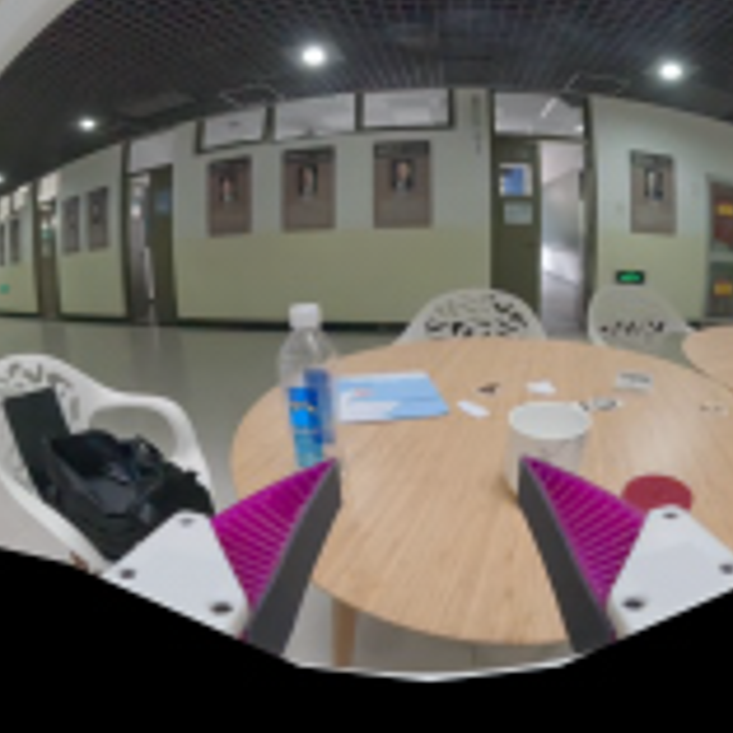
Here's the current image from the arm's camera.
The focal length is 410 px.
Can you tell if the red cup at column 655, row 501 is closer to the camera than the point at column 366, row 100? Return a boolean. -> True
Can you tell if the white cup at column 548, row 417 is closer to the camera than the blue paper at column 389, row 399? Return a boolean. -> True
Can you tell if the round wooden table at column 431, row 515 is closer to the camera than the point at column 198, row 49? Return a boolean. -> True
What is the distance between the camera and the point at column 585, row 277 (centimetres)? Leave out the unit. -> 395.1
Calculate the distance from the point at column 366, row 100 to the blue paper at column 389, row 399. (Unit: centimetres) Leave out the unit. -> 406.2
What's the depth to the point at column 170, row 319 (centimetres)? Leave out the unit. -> 495.3
